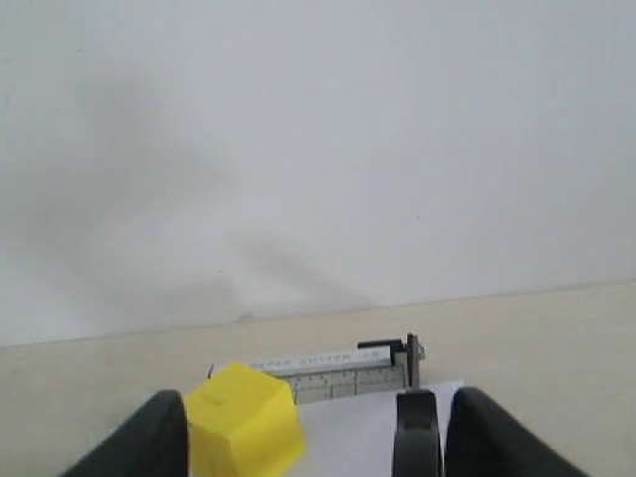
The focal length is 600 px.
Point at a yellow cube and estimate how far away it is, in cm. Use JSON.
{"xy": [242, 417], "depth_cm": 39.8}
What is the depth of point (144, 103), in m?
0.591
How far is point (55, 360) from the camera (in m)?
0.711
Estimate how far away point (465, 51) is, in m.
0.536
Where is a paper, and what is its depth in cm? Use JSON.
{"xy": [343, 470], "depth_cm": 42.2}
